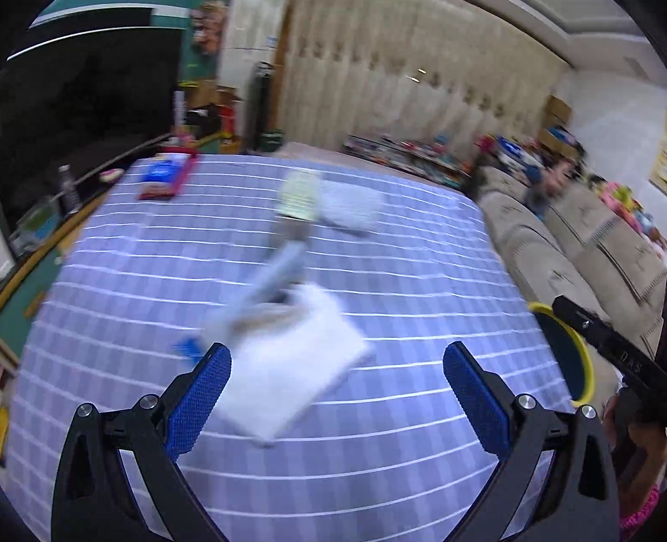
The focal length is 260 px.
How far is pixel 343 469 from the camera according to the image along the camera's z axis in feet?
0.447

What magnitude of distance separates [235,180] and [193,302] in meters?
0.235

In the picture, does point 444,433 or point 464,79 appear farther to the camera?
point 464,79

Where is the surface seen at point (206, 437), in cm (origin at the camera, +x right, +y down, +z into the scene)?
(-8.3, 10.8, 13.1)

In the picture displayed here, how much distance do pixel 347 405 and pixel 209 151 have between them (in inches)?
80.20

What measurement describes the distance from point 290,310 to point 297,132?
9.346 ft

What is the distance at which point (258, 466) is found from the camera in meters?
0.127

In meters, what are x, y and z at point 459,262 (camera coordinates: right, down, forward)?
(0.177, -0.012, 0.341)

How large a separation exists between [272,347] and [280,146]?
8.527 feet

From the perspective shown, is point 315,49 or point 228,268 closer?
point 228,268

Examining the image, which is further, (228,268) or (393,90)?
(393,90)

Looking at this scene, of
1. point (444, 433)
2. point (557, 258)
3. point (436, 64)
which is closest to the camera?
point (444, 433)

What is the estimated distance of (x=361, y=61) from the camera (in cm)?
200.5

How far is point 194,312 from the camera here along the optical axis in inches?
7.86

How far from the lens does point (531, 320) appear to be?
28.9cm

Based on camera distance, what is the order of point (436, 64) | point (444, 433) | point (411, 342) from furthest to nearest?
point (436, 64)
point (411, 342)
point (444, 433)

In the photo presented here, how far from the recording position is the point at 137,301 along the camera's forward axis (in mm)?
189

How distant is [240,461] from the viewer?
0.414 feet

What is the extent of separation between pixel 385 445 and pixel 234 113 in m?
2.439

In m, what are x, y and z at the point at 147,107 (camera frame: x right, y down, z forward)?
(-1.188, -1.055, 1.112)

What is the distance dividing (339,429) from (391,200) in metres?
0.360

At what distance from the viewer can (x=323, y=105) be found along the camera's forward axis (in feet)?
7.746

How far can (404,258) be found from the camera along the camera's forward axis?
31.5 centimetres
